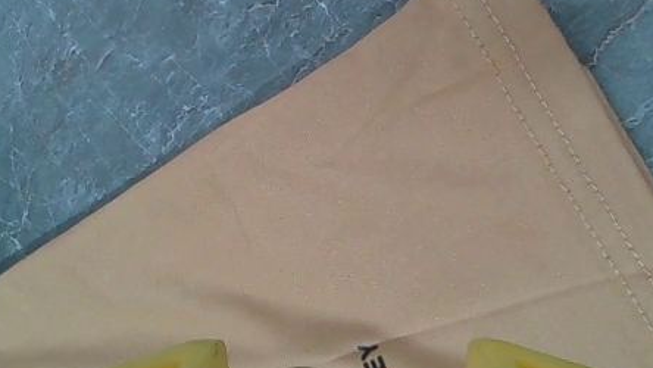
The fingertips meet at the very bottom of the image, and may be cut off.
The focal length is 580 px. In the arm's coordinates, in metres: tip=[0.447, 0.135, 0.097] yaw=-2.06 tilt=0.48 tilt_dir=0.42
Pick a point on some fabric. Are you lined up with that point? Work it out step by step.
Fabric: pixel (447, 190)
Spot straight below the gripper: (447, 232)
Gap right in the image: about 0.001 m
Gap up in the image: about 0.012 m
Image right, in the arm's axes = (cos(yaw), sin(yaw)) = (cos(-2.06), sin(-2.06)) = (-0.470, -0.883)
Image up, in the arm's axes = (-sin(yaw), cos(yaw)) = (0.883, -0.470)
Move = gap right * image right + gap up * image up = 0.001 * (-0.470, -0.883) + 0.012 * (0.883, -0.470) = (0.010, -0.007) m
Target = tip + move = (0.447, 0.135) + (0.010, -0.007) = (0.457, 0.128) m
Distance to move = sqrt(0.010^2 + (-0.007)^2) = 0.012 m
Lined up (within 0.02 m)? 0.012 < 0.02, so yes
